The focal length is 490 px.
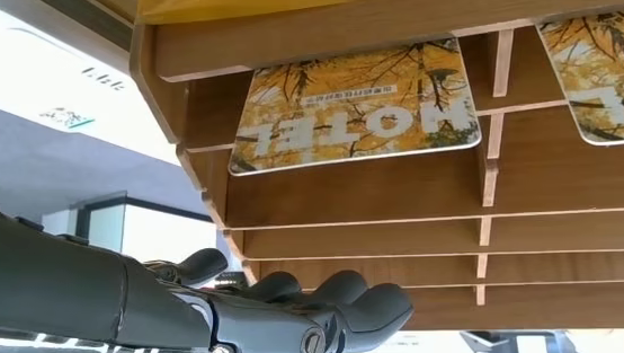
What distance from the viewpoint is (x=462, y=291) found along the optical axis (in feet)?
0.78

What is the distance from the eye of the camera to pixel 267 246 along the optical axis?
0.21 m

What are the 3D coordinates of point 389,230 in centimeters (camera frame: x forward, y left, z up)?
(20.4, -3.1, -2.2)

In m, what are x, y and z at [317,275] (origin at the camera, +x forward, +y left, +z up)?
(0.235, -0.002, -0.047)

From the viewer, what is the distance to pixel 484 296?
229 mm

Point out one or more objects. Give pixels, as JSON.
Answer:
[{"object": "thin key card", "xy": [353, 105]}]

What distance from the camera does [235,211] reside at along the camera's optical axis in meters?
0.20

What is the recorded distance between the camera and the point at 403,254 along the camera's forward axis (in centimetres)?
20.0

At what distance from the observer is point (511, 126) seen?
7.15 inches

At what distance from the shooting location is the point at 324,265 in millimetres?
235

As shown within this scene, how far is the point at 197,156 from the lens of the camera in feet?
0.56
